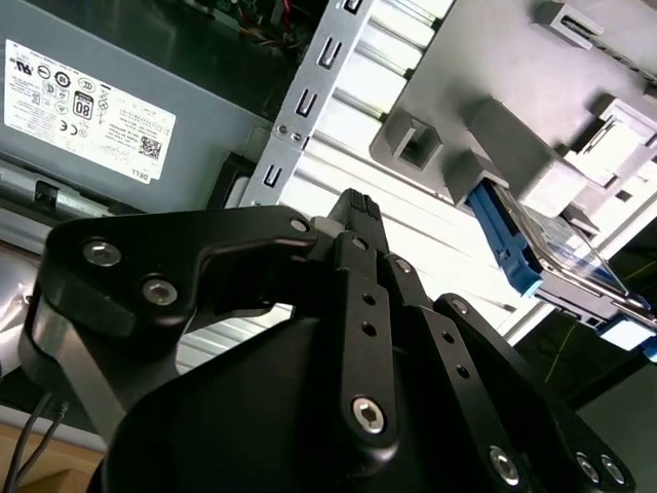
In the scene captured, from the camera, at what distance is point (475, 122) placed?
1.085 feet

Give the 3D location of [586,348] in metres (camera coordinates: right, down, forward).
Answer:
(1.028, 0.413, 1.592)

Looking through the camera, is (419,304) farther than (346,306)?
Yes

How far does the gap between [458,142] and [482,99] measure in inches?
1.53

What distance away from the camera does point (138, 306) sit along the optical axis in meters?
0.068

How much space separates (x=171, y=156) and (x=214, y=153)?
22mm

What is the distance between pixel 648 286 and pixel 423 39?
5.139ft

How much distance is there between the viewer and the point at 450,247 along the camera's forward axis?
0.416 metres

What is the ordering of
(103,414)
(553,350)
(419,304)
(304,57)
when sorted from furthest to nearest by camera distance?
(553,350) > (304,57) > (419,304) > (103,414)

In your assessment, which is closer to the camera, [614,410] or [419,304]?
[419,304]

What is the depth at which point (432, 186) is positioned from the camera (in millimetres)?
374

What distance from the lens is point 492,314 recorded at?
0.462 m

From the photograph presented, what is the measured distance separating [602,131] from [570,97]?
3.9 cm

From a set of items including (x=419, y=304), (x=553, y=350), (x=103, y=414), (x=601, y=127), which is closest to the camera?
(x=103, y=414)

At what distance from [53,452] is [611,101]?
45.49 inches

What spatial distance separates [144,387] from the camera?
2.65 inches

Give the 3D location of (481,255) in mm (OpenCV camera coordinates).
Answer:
(160, 11, 419)

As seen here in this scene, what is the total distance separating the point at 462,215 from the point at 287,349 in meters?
0.348

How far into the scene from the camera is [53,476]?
0.921 m

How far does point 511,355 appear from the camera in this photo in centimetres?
10.7

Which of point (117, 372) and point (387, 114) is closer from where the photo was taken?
point (117, 372)

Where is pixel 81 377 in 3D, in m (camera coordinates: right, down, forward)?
(-0.043, 0.023, 0.070)

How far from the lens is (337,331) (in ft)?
0.267
